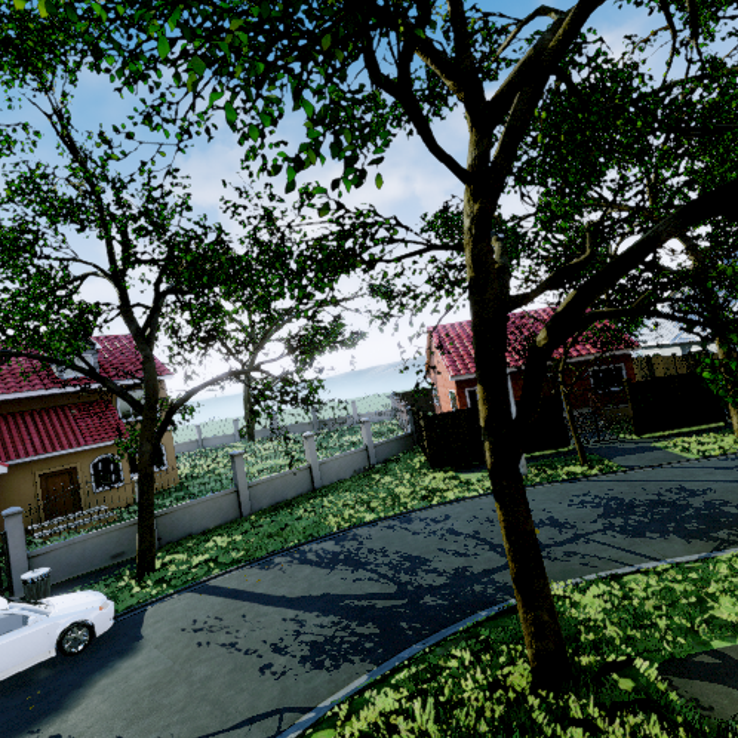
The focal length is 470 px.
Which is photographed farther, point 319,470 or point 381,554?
point 319,470

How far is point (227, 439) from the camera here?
148 feet

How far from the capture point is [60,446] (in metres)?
21.6

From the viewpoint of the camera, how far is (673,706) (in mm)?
6223

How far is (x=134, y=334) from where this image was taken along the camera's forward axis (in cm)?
1467

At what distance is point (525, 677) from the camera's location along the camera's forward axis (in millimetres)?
7133

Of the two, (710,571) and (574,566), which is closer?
(710,571)

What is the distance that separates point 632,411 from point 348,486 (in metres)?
12.9

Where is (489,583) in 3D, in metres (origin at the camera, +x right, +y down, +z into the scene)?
(2.58, 4.58, 10.48)

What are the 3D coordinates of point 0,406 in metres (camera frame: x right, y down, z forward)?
(-17.27, 1.73, 21.91)

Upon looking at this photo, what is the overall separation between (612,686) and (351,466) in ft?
56.7

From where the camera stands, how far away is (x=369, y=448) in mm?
24150

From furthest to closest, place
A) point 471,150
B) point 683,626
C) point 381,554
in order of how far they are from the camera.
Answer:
point 381,554
point 683,626
point 471,150

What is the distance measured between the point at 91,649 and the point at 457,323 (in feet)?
85.3

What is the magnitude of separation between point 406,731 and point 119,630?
7784 millimetres

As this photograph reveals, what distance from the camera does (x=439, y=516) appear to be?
50.6 ft

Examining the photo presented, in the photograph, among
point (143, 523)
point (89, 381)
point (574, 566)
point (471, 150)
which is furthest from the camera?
point (89, 381)

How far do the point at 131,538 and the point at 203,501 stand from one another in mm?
2700

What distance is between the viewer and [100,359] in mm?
26573

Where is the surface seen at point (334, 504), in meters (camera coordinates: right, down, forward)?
(-1.36, 5.15, 18.40)

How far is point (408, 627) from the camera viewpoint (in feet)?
30.3

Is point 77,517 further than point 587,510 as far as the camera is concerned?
Yes

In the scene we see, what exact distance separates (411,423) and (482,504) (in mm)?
11075
